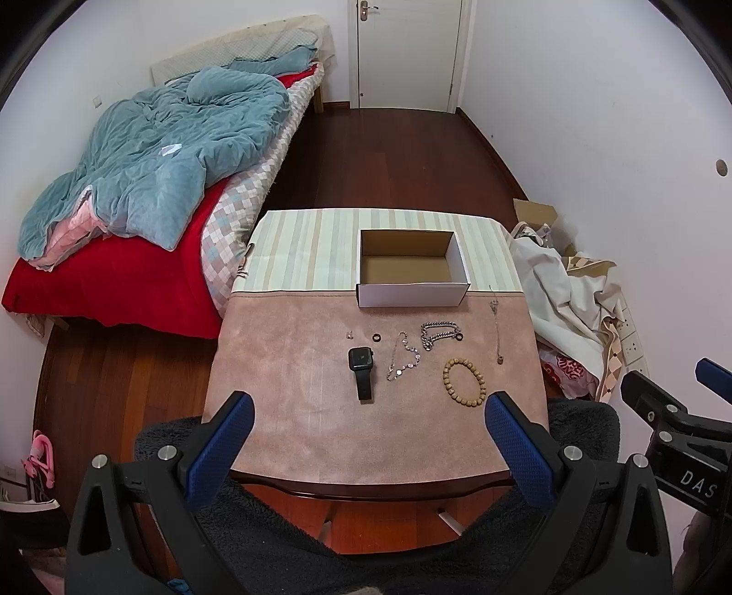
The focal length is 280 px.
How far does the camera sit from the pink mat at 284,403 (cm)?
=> 40.2
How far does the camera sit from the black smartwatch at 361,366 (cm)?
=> 38.5
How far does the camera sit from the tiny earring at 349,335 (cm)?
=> 46.1
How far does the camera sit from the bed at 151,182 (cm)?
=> 48.0
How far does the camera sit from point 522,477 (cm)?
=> 7.3
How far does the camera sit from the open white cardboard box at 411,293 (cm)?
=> 45.2
